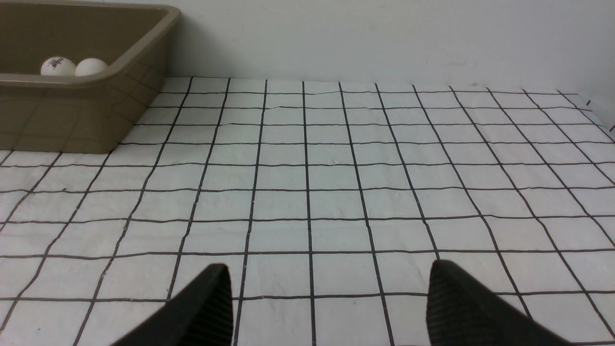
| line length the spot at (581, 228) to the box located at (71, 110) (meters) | 0.44 |
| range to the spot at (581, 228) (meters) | 0.36 |
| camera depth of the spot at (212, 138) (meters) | 0.46 |
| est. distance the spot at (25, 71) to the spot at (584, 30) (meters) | 0.70 |
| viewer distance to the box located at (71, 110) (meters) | 0.38 |
